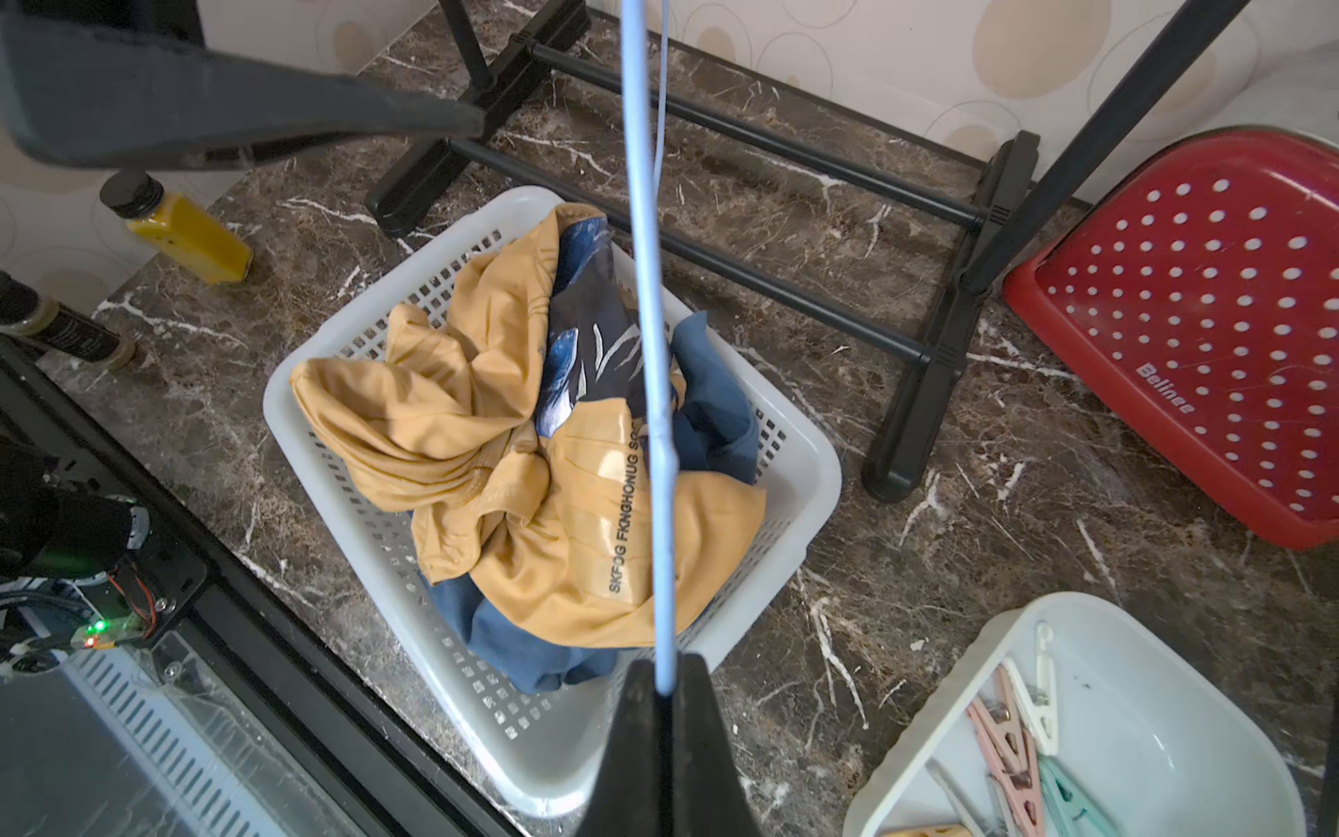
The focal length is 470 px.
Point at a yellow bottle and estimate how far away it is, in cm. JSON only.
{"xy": [185, 227], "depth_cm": 44.5}
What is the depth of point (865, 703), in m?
0.34
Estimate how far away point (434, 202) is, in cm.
52.9
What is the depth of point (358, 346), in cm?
36.7
